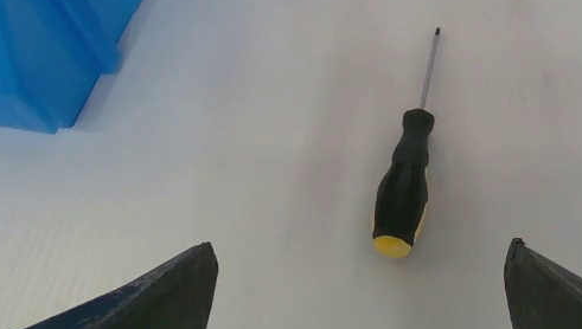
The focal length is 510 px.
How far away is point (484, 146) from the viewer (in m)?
0.269

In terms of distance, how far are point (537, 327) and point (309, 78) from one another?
0.735 ft

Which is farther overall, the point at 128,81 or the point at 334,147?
the point at 128,81

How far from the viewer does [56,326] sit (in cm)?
9.4

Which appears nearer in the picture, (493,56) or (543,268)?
(543,268)

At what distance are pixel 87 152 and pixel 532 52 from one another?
26.8 cm

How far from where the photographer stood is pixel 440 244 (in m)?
0.243

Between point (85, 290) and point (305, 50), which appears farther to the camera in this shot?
point (305, 50)

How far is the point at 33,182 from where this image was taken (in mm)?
301

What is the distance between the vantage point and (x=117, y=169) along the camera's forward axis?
29.7 cm

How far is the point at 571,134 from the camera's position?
265 mm

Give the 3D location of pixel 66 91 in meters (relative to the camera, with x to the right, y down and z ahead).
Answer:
(-0.122, -0.040, 0.306)

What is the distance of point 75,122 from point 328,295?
0.184 m

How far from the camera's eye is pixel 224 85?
31.8 centimetres

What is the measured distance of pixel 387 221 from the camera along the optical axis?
232 mm

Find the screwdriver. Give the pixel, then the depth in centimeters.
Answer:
[403, 184], 24.3 centimeters

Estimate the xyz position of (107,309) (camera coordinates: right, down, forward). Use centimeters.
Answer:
(-3.4, 2.8, 10.1)

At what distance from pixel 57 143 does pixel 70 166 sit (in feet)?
0.063
